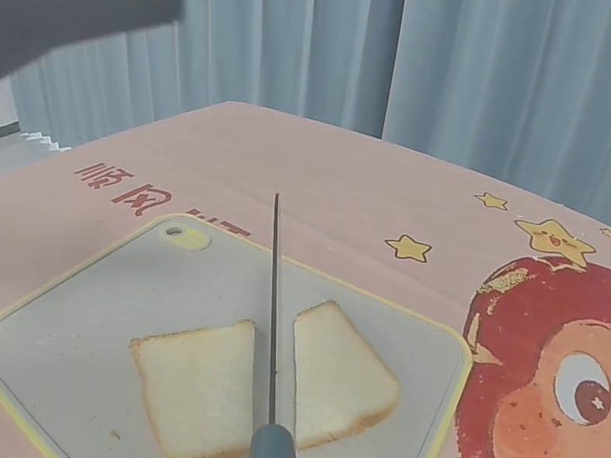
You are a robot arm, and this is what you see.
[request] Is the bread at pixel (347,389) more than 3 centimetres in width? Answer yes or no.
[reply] Yes
